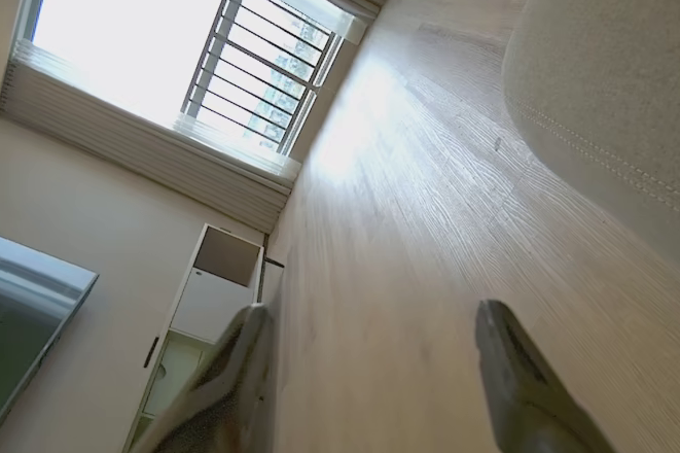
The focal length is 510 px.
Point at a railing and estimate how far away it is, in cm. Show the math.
Location: (271, 48)
Edge pixels: (235, 131), (286, 4)
Span in the image = sqrt((286 - 235)^2 + (131 - 4)^2) = 137 px
True span: about 97.5 cm
Depth = focal length * true span / span in the image = 510 * 97.5 / 137 = 363.0 cm
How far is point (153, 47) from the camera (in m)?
3.56
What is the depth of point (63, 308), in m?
2.18
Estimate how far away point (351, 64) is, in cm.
361.7
